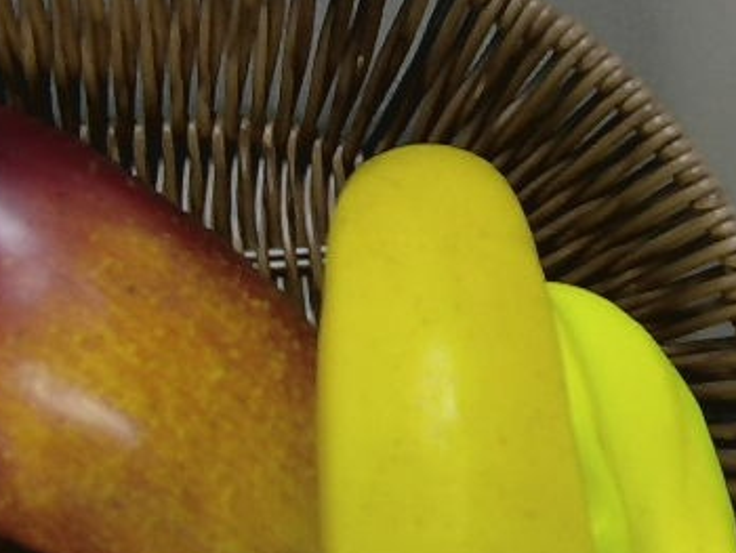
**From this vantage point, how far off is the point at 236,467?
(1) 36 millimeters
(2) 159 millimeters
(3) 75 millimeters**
(2) 159 millimeters

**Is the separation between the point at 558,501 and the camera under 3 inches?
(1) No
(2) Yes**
(1) No

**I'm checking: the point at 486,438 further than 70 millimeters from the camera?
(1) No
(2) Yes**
(2) Yes

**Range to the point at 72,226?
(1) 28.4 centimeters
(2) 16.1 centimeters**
(2) 16.1 centimeters

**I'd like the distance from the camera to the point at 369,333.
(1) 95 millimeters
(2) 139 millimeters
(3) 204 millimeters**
(2) 139 millimeters

